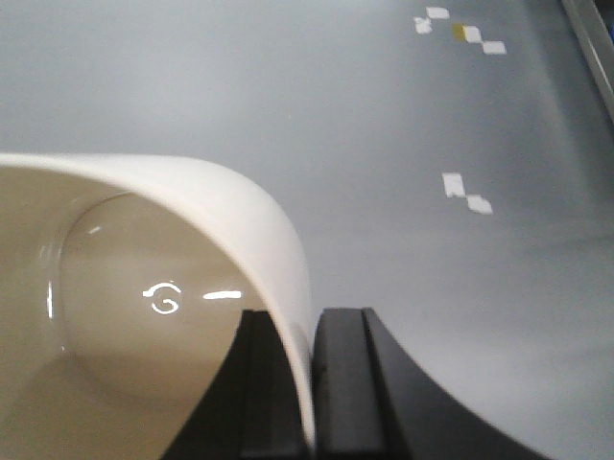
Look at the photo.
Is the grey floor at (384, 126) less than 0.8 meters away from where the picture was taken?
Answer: no
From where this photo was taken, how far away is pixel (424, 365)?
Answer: approximately 1.51 meters
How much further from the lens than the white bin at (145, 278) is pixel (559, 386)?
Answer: approximately 1.05 meters
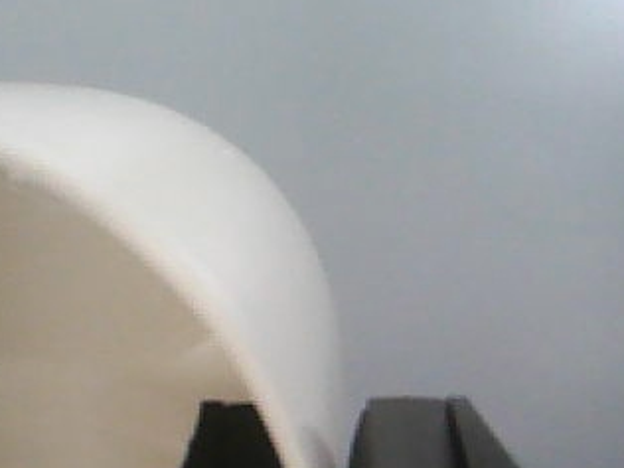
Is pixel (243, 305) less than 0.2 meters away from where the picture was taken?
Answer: yes
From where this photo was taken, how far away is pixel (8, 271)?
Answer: approximately 0.16 meters
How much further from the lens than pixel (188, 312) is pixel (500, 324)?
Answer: approximately 0.97 meters
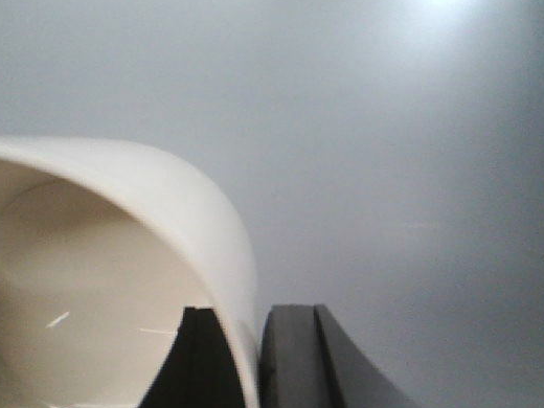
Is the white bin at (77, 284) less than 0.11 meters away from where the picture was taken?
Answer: no
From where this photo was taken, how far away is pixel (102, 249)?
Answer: approximately 0.16 meters
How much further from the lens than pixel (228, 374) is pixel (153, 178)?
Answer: approximately 0.03 meters
